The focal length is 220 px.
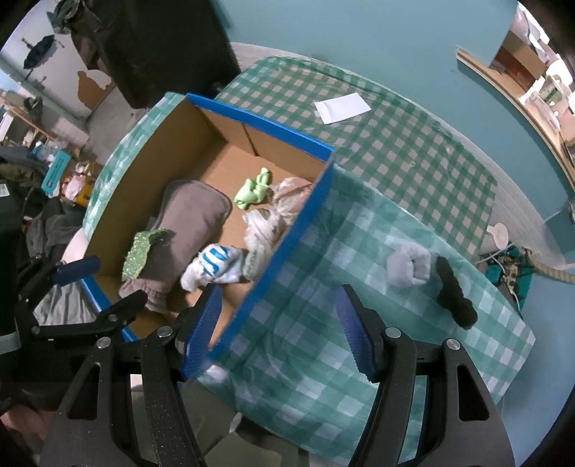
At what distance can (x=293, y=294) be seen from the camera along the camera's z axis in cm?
28.5

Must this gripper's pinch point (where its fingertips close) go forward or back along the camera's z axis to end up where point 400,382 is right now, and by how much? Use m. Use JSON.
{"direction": "back", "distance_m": 0.080}

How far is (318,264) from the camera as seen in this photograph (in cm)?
28.8

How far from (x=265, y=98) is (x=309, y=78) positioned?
0.695 feet

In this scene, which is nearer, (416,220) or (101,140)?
(416,220)

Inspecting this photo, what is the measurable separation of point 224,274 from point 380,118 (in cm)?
75.2

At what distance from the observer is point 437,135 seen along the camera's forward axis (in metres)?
0.615

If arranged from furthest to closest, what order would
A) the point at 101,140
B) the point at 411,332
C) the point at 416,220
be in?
the point at 101,140 → the point at 416,220 → the point at 411,332

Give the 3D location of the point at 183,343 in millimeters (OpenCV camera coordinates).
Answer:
(-35, 41, 69)

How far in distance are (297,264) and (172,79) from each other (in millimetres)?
1028

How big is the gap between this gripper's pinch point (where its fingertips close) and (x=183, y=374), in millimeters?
78

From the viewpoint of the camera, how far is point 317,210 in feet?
0.979

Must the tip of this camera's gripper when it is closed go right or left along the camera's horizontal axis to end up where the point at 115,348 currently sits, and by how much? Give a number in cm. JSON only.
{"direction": "left", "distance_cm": 6.7}

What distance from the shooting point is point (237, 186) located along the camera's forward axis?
328mm

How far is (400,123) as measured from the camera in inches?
25.64

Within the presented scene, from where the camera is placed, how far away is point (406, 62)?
0.479 meters

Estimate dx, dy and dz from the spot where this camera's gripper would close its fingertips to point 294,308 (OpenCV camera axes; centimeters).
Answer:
(2.1, 6.5, 15.2)

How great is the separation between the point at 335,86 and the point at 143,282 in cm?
91.1

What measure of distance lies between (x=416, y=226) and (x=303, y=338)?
223mm

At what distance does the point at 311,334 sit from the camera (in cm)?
27.1

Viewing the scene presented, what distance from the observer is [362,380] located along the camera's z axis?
244 mm

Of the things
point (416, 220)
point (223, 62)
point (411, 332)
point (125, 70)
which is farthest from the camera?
point (223, 62)

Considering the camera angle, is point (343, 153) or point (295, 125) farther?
point (295, 125)

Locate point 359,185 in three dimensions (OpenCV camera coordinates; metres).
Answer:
(0.117, -0.067, 0.299)

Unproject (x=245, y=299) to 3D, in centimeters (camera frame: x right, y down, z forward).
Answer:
(-2.8, 5.7, 18.2)

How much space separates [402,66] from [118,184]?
33.64 inches

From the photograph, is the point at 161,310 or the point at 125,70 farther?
the point at 125,70
